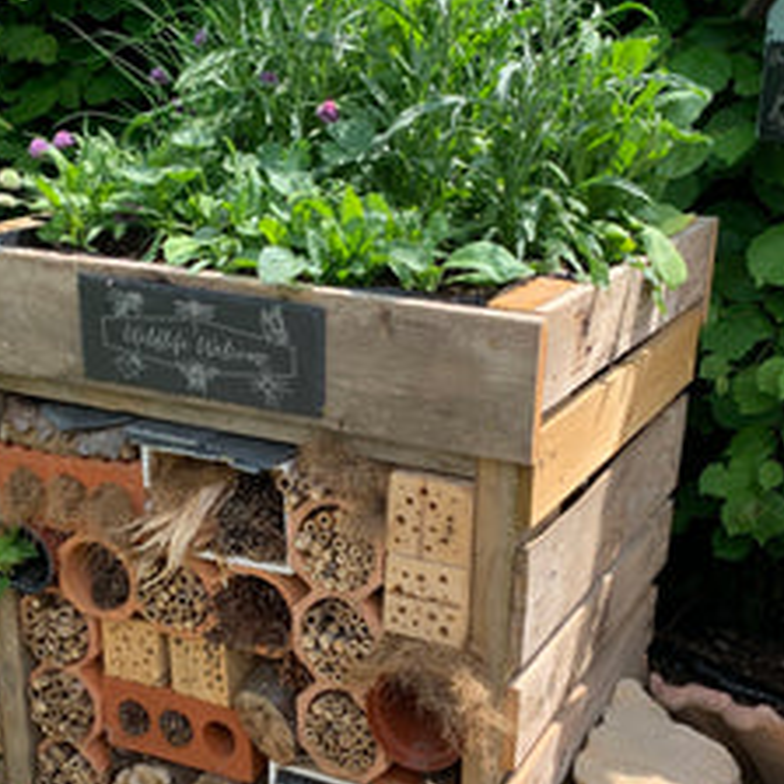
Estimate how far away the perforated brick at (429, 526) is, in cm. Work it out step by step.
Endpoints: (429, 474), (430, 563)
Real span ≈ 12.4 cm
Span in the image = √((430 - 429)² + (563 - 474)²) = 89 px
Focal length ≈ 1290 px
Depth = focal length × real span / span in the image = 1290 × 12.4 / 89 = 179.7 cm
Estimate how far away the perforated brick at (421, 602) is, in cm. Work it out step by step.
Endpoints: (426, 560), (426, 643)
Real span ≈ 11.8 cm
Span in the image = 643 - 560 = 83 px
Depth = focal length × real span / span in the image = 1290 × 11.8 / 83 = 183.4 cm
